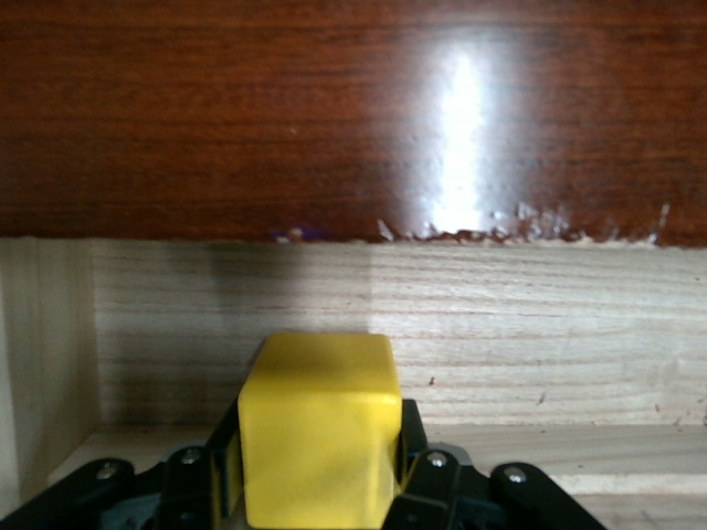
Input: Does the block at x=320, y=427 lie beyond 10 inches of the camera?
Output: No
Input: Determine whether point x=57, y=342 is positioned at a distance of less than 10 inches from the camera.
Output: Yes
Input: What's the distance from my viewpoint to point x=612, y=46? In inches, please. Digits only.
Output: 4.0
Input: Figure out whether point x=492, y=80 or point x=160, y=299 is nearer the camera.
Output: point x=492, y=80
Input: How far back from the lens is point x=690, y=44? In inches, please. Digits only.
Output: 4.1
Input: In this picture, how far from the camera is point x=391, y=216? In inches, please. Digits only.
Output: 4.0
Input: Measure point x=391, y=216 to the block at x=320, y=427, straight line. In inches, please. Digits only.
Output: 2.8
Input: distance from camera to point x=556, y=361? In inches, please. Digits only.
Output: 7.9
